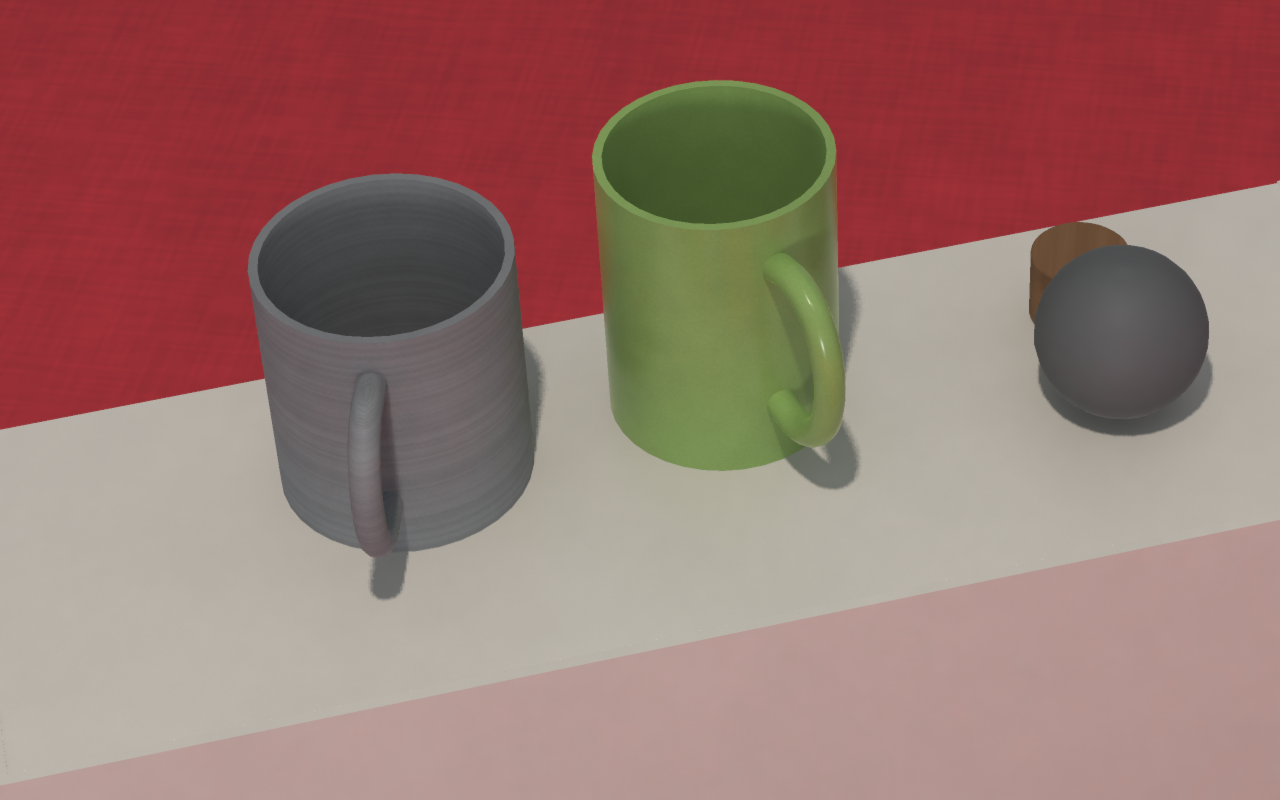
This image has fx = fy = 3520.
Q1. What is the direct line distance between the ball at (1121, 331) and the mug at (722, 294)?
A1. 12.9 cm

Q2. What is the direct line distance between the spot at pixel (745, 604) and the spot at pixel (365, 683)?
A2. 12.1 cm

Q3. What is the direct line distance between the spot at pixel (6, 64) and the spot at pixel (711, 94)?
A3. 99.1 cm

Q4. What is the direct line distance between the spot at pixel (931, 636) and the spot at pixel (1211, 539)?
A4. 9.4 cm

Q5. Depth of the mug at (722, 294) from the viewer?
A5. 109.9 cm

